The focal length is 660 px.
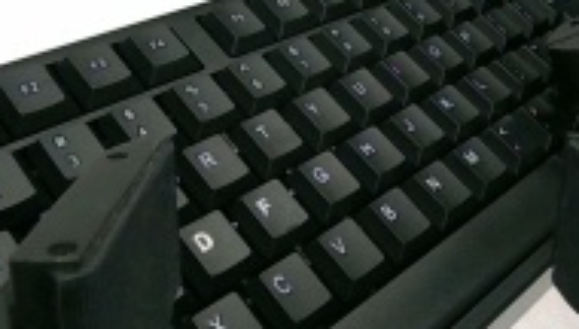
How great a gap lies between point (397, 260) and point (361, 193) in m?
0.020

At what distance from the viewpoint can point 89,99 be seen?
172 mm

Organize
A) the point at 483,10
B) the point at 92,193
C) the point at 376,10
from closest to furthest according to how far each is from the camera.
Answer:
1. the point at 92,193
2. the point at 376,10
3. the point at 483,10

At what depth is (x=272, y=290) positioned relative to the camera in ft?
0.499

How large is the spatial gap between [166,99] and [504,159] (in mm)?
103

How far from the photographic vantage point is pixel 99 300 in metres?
0.072

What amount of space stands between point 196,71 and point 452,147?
8.1cm

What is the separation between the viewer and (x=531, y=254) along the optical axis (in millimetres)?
185

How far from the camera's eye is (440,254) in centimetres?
17.3

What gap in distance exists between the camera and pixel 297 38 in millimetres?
210

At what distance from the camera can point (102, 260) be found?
0.073 m

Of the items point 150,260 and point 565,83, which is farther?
point 565,83

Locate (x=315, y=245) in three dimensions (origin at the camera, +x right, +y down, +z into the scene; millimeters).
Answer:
(7, 20, 164)

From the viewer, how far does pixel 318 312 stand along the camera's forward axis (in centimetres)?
15.3

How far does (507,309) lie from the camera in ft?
0.615

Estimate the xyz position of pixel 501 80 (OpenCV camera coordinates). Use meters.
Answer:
(0.072, -0.029, 0.221)

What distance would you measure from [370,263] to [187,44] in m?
0.084

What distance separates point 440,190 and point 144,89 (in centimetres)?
8.6

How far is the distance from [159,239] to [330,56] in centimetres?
12.2

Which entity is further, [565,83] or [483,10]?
[483,10]

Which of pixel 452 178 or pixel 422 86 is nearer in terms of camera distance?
pixel 452 178

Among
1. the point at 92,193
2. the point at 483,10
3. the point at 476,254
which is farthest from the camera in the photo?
the point at 483,10

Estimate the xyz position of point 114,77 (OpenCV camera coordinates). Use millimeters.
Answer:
(-46, -23, 175)
